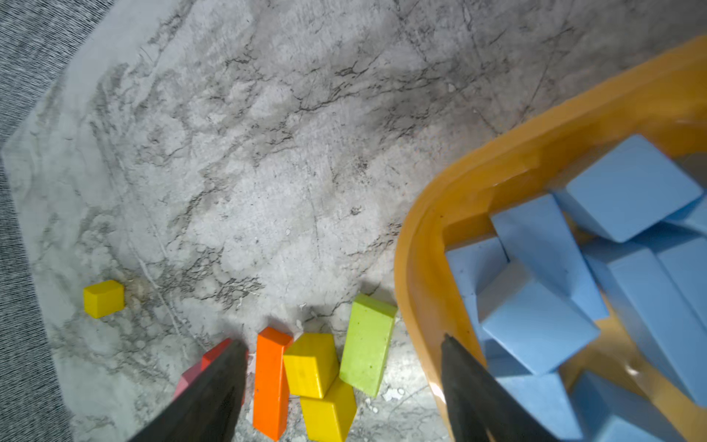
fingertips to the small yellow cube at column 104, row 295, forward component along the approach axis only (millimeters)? Still 170 millimeters.
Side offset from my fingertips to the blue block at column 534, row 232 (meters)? Should be 0.10 meters to the right.
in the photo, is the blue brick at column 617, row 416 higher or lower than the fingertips The blue brick at column 617, row 416 is lower in the photo.
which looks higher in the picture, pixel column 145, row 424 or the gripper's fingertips The gripper's fingertips are higher in the picture.
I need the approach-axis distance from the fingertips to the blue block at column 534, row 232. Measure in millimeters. 46 millimeters or so.
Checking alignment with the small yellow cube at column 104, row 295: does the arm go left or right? Left, that's it.
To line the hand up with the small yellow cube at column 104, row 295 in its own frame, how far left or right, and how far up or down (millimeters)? You'd move 304 millimeters to the left and 136 millimeters down.
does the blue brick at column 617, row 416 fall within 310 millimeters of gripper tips yes
